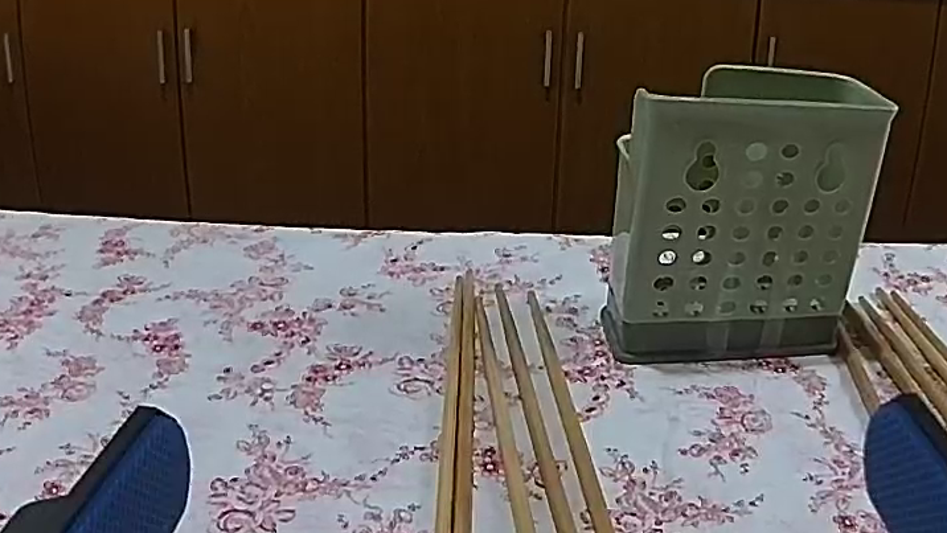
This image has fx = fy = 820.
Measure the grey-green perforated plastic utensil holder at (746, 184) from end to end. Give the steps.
Actual span ~ 15.3 cm
Edge pixels: (737, 357), (762, 67)
Span in pixels = sqrt((762 - 737)**2 + (357 - 67)**2) = 291 px
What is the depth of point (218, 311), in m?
0.42
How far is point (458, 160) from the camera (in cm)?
157.4
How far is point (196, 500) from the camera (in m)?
0.29
